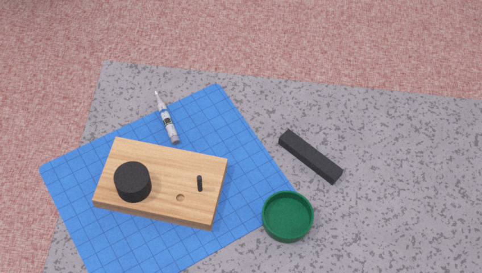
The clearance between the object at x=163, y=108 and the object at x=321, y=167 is 6.6 inches.
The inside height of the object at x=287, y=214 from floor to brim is 0.7 inches.
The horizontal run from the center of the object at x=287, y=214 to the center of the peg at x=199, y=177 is 5.6 inches.
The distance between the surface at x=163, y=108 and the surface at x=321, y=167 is 11.5 inches.
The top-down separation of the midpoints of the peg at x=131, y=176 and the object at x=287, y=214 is 9.7 inches.
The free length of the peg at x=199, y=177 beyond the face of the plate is 1.7 inches.
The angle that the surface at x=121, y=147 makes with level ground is 0°.
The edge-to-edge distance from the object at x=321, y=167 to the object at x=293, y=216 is 2.3 inches.
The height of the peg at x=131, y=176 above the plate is 1.4 inches.
